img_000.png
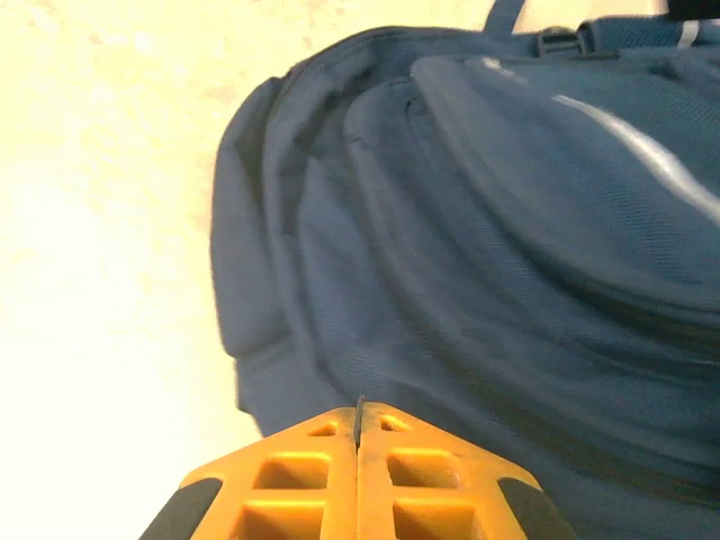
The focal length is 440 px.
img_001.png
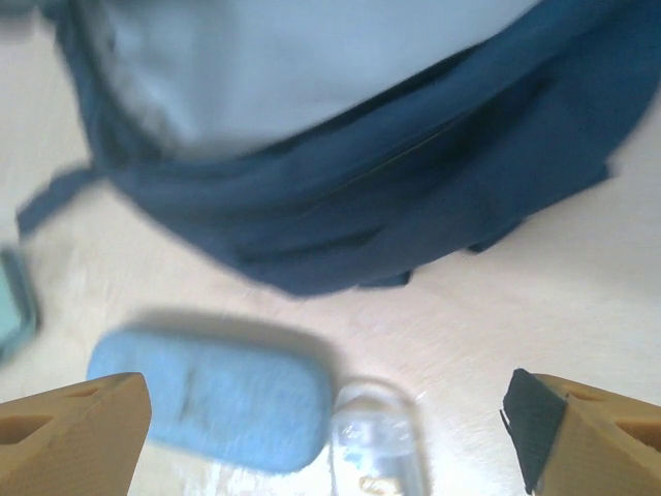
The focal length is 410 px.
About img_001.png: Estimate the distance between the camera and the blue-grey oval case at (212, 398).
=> 0.212 m, roughly.
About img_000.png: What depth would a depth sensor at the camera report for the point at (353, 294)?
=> The point at (353, 294) sits about 0.163 m away.
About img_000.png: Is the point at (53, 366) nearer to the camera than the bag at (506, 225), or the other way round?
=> The bag at (506, 225) is nearer.
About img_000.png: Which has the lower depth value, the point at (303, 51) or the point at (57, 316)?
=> The point at (57, 316) is closer.
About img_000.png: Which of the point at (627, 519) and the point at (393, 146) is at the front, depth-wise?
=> Should be the point at (627, 519).
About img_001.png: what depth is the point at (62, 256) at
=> It's 0.316 m away.
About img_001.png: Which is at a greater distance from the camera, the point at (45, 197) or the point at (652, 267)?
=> The point at (45, 197), by depth.
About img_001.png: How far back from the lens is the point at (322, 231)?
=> 0.188 m, roughly.
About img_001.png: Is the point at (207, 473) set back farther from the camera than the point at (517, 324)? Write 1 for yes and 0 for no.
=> 1
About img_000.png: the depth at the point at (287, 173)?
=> It's about 0.191 m away.
